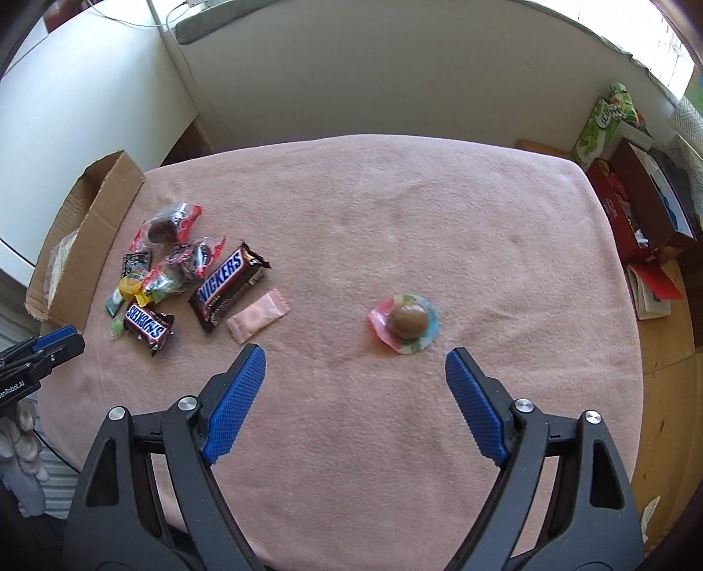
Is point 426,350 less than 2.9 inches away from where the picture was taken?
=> no
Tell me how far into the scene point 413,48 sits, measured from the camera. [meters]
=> 0.432 meters
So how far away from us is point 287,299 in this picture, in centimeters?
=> 19.7 centimeters
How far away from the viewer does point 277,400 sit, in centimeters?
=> 16.4 centimeters
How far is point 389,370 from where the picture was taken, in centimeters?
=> 16.6 centimeters
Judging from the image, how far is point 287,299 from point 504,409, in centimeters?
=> 16.3 centimeters
